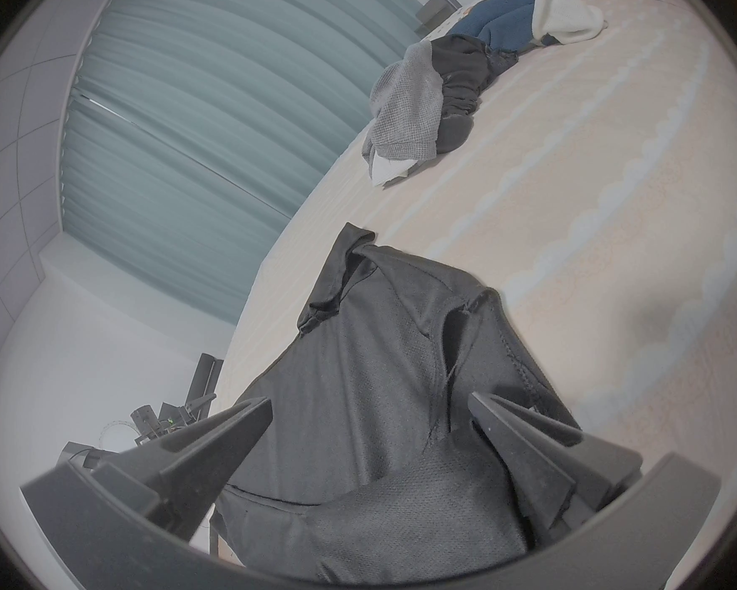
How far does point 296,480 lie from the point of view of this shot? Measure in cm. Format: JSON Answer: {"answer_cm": 16.9}
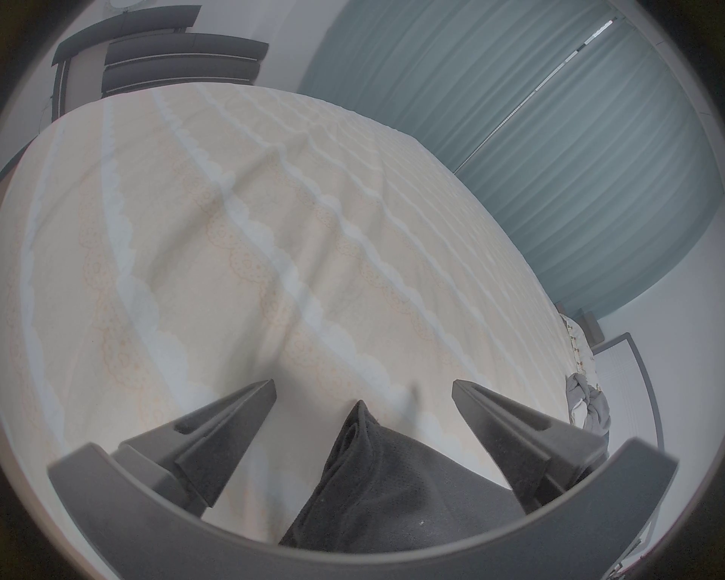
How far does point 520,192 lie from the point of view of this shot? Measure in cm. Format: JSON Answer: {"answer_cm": 101.1}
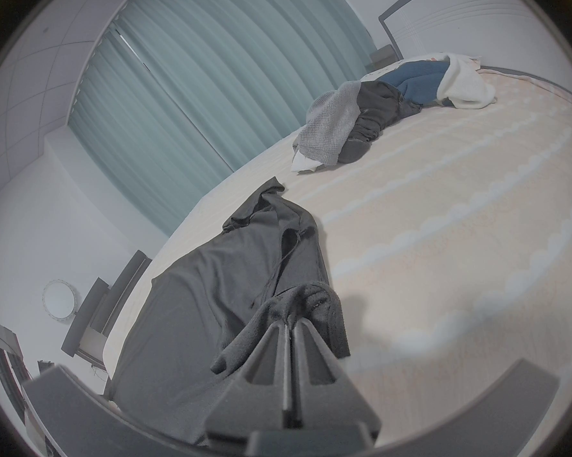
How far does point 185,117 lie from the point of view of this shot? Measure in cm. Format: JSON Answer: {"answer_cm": 131.0}
